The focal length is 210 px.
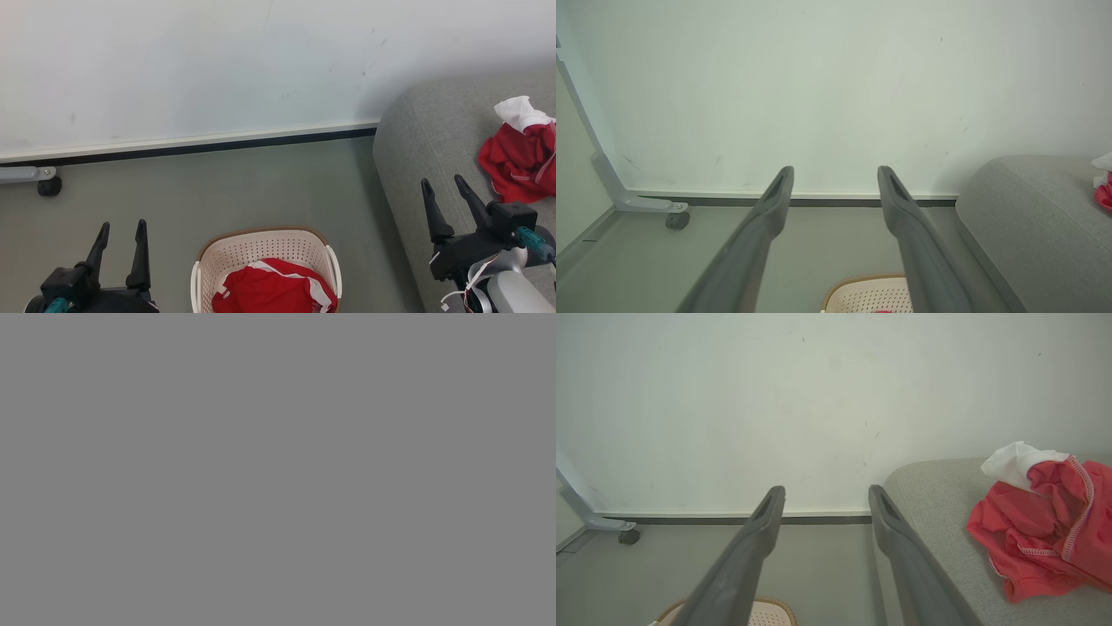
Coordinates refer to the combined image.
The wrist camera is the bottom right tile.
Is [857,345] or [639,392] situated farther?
[639,392]

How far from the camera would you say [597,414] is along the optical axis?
0.62 m

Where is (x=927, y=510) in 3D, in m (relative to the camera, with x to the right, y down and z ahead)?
(0.163, 0.041, 0.357)

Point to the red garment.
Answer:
(1046, 522)

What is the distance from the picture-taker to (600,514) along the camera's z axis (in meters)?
0.85

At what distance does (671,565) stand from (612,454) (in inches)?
17.06

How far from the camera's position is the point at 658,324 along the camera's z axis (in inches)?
19.05

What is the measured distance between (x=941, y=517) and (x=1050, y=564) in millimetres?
145

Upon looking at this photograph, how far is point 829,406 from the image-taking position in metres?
0.57

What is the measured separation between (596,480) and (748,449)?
2.176ft

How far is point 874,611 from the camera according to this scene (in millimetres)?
546

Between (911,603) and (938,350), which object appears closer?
(911,603)

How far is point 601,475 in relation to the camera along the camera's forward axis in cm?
75.6

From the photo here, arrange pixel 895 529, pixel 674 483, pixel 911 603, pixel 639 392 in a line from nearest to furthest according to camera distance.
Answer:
pixel 911 603 < pixel 895 529 < pixel 639 392 < pixel 674 483

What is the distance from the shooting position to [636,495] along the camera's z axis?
0.80 m

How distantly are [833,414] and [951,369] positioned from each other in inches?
12.18

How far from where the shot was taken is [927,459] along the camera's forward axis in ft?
2.06

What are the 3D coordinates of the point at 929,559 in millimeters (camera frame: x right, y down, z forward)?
(32, 25, 69)
